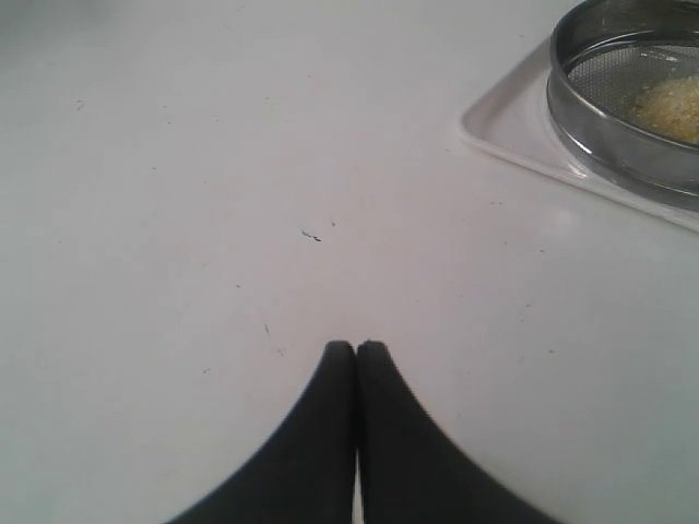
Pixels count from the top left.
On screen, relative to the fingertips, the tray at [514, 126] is higher.
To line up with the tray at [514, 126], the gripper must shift right.
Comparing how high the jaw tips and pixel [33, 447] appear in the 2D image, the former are higher.
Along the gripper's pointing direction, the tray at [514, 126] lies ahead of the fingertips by 11.4in.
